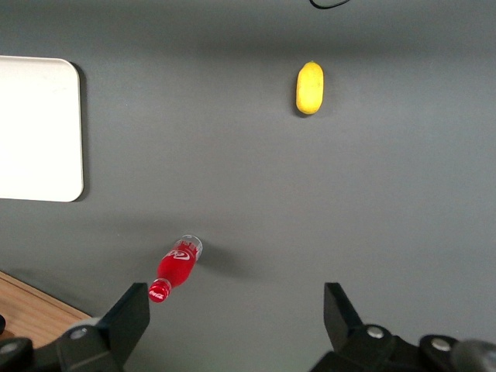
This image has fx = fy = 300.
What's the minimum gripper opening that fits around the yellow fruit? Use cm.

Probably around 4.3 centimeters.

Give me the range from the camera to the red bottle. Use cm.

Roughly 47.5 centimeters from the viewpoint.

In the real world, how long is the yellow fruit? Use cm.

Looks like 9.1 centimeters.

